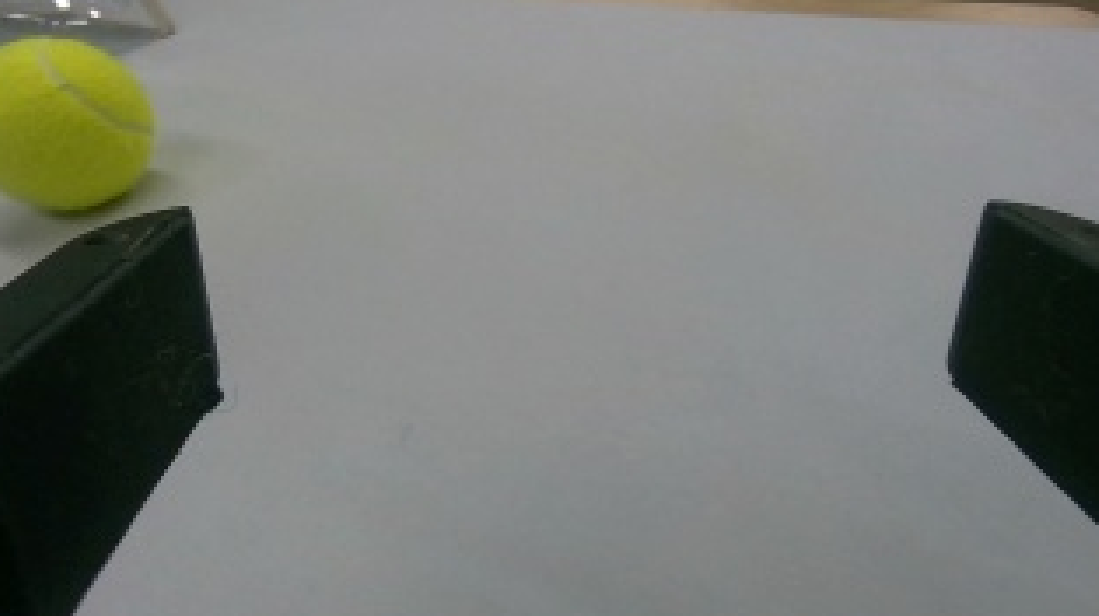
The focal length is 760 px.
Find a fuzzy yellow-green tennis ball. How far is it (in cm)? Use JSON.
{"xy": [57, 127], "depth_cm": 26.9}
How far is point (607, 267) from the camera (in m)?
0.24
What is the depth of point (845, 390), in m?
0.19
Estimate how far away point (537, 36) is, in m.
0.42
